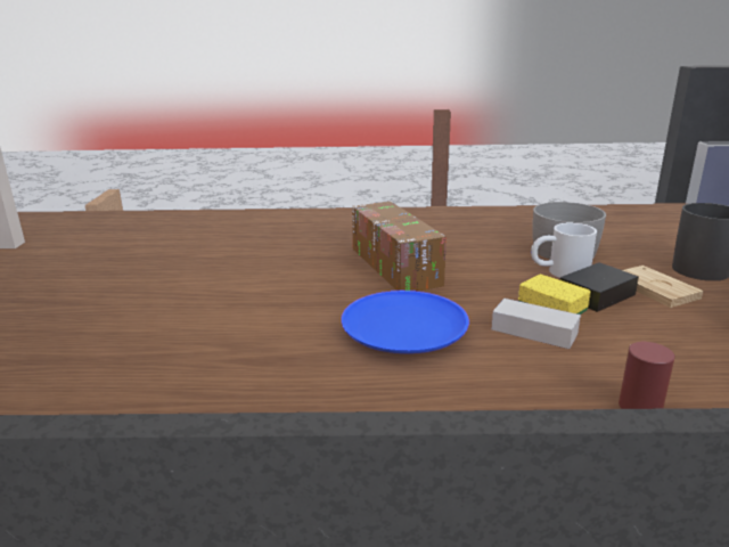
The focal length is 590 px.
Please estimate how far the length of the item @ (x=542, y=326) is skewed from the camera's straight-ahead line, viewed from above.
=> 59°.
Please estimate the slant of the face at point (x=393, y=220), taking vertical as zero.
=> 90°.
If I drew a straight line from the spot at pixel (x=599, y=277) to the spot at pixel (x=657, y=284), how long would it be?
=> 11.6 centimetres.
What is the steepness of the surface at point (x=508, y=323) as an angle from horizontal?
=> 90°.
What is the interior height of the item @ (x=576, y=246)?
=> 7.7 centimetres.
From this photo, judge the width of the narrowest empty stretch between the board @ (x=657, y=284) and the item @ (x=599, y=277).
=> 1.4 centimetres.
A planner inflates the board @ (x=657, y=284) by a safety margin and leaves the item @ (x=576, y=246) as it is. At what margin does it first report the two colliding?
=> 3.8 centimetres.
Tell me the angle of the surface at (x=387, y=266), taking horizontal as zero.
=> 90°.
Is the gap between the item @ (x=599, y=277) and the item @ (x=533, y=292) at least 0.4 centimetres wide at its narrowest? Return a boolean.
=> True
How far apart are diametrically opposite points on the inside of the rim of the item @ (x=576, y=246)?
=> 6.5 centimetres.
